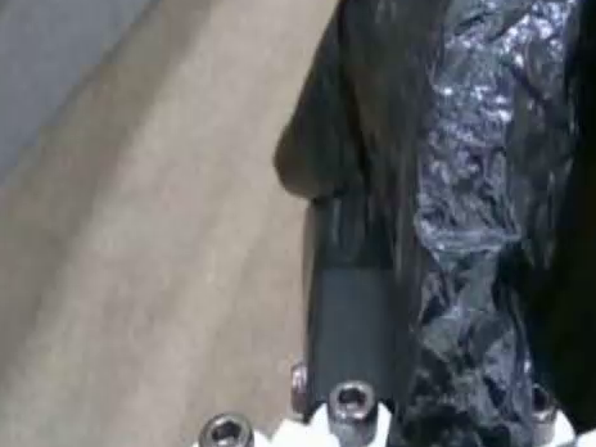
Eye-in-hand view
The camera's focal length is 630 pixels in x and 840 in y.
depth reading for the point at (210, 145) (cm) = 63
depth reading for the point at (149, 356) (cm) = 53
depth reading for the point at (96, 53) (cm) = 66
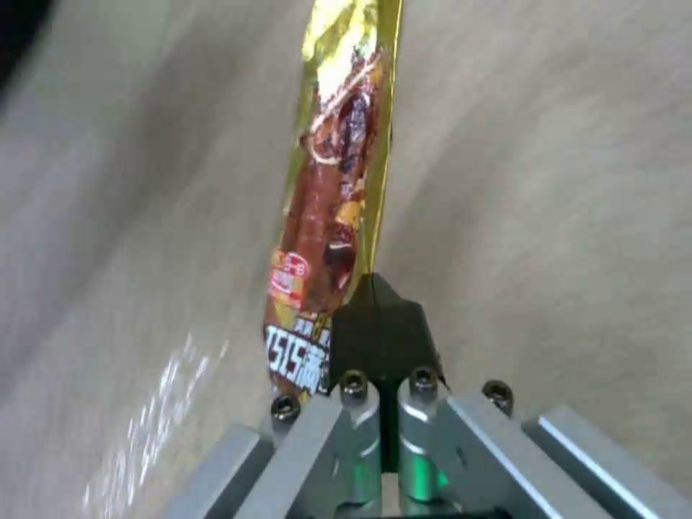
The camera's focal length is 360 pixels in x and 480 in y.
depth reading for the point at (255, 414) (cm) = 26
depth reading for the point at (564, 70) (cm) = 28
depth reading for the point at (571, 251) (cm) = 24
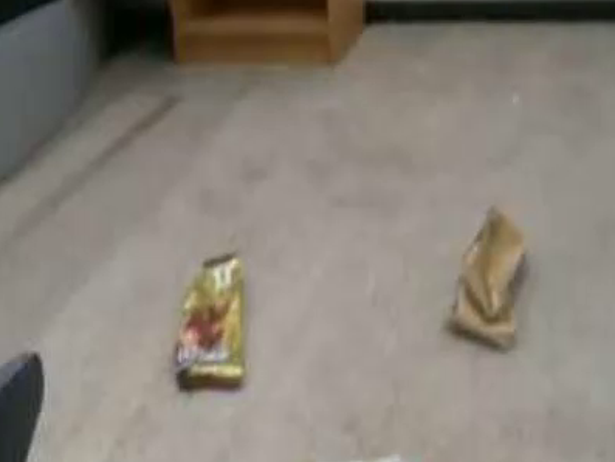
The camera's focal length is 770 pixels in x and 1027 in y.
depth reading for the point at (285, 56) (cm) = 176
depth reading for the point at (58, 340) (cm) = 89
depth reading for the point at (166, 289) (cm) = 97
